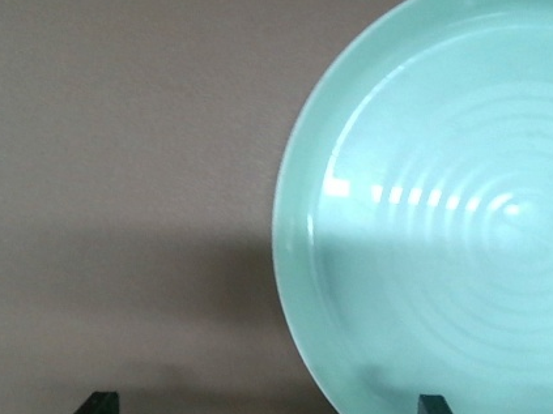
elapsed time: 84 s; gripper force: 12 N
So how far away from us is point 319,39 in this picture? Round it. 19 cm
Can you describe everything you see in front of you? A round, glossy, pale mint-green plate with concentric ridges fills the right side of the view and runs past the edge of the frame. It rests on a plain brownish-grey surface with a soft shadow to its left. Two dark tips, likely my gripper's fingers, show at the bottom edge.
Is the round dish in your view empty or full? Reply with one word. Empty
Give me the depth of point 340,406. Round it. 18 cm
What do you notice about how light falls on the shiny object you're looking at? Bright white reflections form a row of spots across its glossy surface.
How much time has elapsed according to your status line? The elapsed time is 84 s.
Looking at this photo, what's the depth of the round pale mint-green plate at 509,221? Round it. 18 cm
